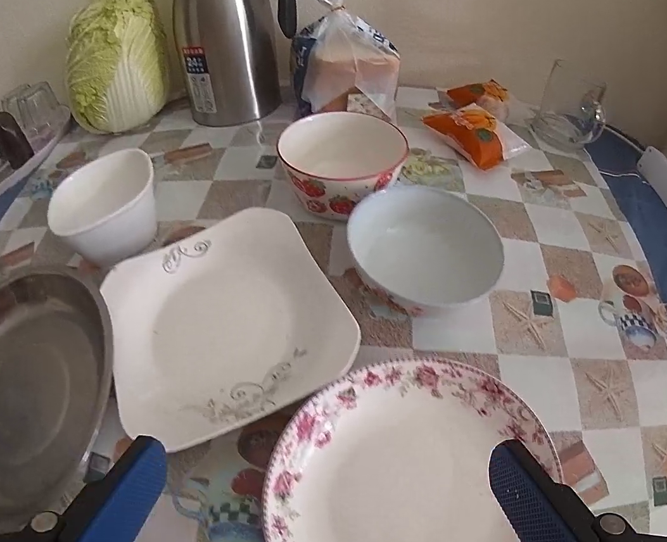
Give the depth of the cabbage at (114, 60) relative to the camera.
37.8 centimetres
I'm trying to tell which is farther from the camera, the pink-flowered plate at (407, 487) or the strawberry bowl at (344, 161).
the strawberry bowl
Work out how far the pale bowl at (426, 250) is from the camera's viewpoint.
30.5 centimetres
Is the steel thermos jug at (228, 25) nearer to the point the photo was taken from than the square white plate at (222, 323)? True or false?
false
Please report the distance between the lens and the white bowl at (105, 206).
36.5 centimetres
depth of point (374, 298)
30.2 centimetres
